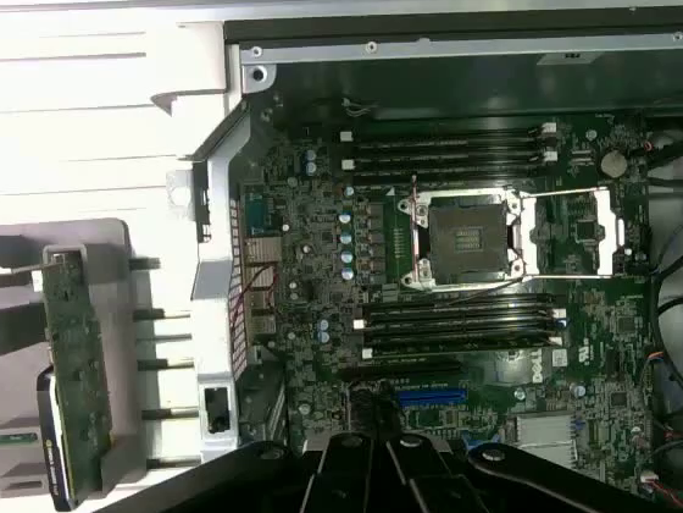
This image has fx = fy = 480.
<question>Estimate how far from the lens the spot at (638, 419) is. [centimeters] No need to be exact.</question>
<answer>37 cm.</answer>
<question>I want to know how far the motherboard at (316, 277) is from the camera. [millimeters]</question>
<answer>359 mm.</answer>
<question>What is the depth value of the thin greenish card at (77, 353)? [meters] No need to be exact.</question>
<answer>0.32 m.</answer>
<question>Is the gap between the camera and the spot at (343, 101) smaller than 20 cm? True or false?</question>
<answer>False.</answer>
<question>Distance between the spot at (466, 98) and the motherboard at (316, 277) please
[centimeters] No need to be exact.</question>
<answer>16 cm.</answer>
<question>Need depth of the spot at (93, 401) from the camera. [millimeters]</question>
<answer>333 mm.</answer>
